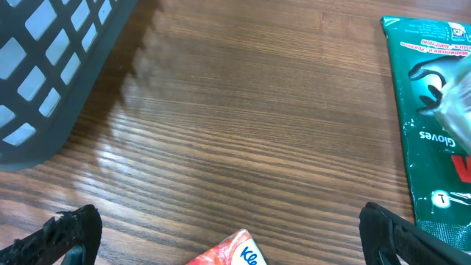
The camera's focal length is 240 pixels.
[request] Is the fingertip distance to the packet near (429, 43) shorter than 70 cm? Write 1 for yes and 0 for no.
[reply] 1
